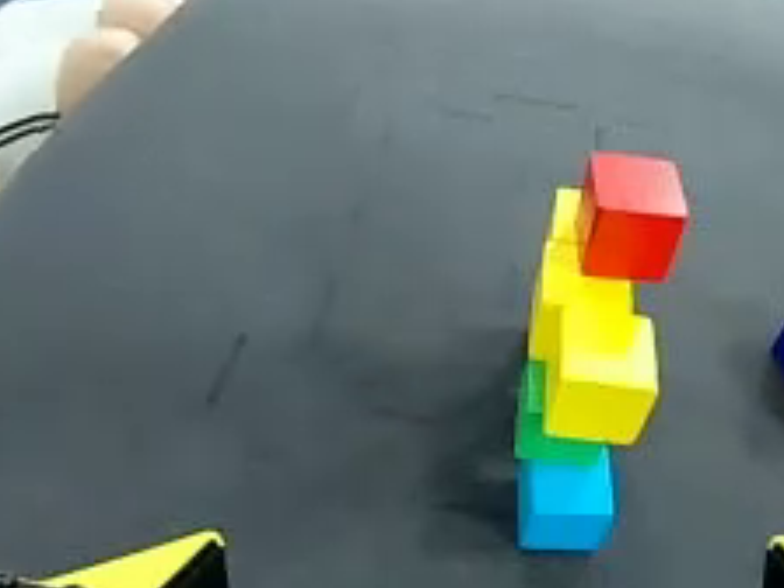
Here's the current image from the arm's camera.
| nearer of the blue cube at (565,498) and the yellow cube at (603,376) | yellow cube |
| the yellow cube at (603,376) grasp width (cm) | 3.3 |
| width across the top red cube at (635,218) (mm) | 33 |
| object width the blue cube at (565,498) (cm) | 3.4 |
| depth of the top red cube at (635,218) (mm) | 229 |
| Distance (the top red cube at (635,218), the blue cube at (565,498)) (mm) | 101 |
